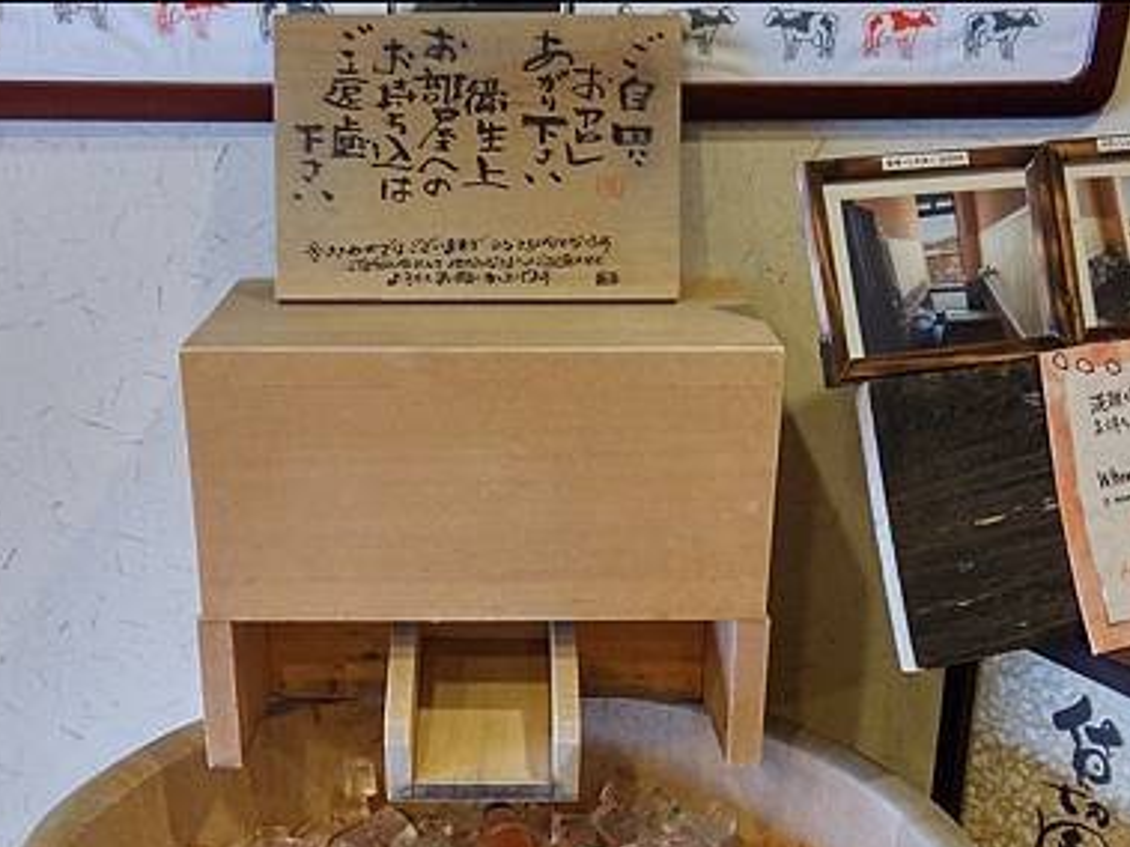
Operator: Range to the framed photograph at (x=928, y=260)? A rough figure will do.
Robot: Around 153 cm.
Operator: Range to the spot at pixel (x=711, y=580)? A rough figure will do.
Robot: Around 143 cm.
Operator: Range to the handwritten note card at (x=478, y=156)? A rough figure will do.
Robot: Around 152 cm.
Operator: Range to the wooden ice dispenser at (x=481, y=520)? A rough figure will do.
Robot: Around 141 cm.
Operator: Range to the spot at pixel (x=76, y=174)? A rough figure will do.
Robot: Around 162 cm.
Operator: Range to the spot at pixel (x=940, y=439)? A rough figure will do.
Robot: Around 151 cm.
